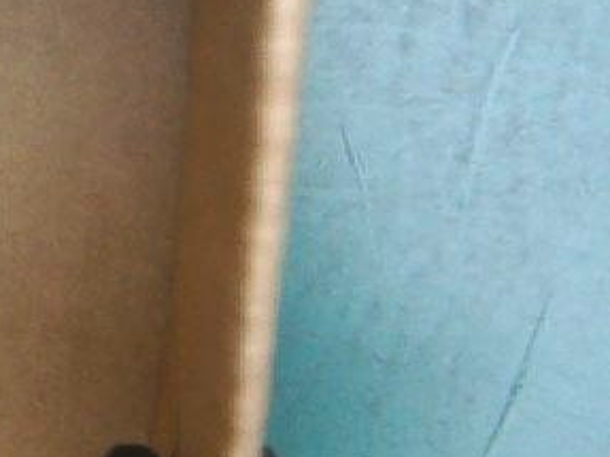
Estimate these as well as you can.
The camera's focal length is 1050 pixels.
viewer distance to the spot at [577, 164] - 0.202 metres.
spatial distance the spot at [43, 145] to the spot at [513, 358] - 0.095 metres.
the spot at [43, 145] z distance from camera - 0.180 metres.
